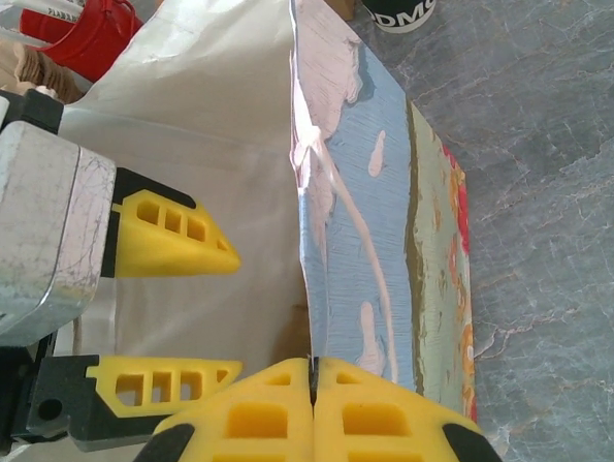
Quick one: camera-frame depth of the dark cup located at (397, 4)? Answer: 0.334 metres
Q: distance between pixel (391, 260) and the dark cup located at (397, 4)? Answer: 0.284 metres
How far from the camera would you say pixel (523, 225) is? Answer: 0.306 metres
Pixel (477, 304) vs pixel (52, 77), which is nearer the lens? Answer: Pixel (477, 304)
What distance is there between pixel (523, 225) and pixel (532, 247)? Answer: 0.018 metres
